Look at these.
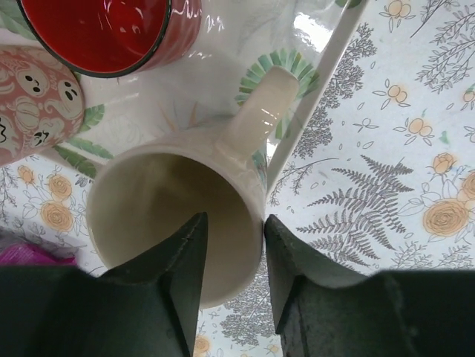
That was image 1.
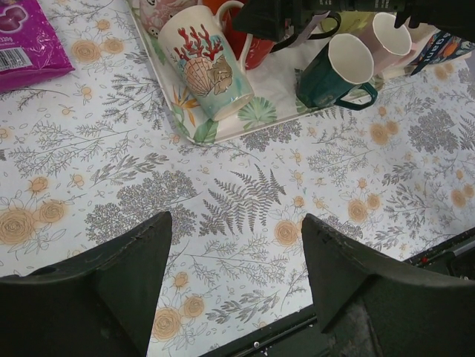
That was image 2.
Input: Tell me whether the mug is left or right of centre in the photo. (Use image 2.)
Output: right
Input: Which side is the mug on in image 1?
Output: left
